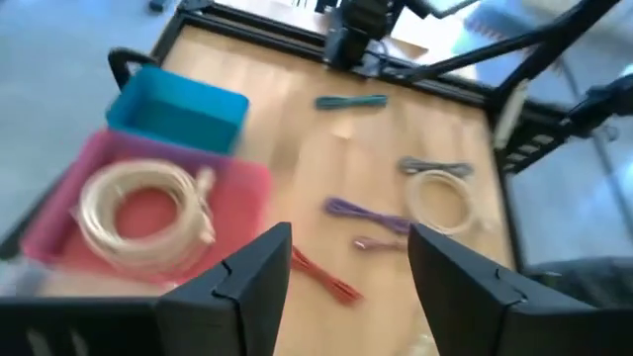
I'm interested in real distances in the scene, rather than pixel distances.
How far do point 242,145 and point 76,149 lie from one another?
1179 mm

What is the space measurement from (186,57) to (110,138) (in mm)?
260

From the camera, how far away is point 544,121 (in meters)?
0.79

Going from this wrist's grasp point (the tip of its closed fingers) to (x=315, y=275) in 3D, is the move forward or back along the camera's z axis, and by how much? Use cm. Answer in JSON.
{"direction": "forward", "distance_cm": 37.0}

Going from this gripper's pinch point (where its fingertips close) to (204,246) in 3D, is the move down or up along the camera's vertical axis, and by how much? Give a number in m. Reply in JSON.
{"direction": "down", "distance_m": 0.070}

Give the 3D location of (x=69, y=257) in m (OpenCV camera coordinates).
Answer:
(-0.317, 0.097, 0.402)

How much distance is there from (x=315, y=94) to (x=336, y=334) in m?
0.46

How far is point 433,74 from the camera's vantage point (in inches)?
27.89

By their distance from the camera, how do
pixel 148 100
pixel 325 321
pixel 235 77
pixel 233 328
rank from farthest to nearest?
pixel 235 77 > pixel 148 100 > pixel 325 321 > pixel 233 328

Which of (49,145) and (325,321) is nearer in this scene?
(325,321)

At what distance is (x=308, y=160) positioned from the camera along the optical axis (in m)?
0.59

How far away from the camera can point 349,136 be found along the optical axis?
2.090 feet

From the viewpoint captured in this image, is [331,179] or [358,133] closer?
[331,179]

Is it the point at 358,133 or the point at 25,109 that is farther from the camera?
the point at 25,109

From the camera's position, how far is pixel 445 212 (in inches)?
23.73

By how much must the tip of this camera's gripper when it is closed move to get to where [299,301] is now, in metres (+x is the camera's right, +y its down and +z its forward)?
(-0.040, 0.155, 0.355)

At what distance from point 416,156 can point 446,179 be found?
74mm

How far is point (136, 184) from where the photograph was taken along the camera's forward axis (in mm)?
454

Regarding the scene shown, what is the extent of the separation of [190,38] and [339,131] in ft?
1.20

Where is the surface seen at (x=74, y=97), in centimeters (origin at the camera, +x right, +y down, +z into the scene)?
(-112.2, -38.4, 145.2)

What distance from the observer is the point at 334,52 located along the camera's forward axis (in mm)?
700

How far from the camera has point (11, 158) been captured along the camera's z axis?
4.134 ft

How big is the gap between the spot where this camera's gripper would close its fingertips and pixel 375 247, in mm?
437

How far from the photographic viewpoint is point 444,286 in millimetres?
81

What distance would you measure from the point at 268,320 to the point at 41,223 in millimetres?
435

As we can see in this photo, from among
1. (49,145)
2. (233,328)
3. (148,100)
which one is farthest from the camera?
(49,145)

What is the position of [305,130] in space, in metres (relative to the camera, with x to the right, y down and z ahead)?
(-0.028, -0.098, 0.618)
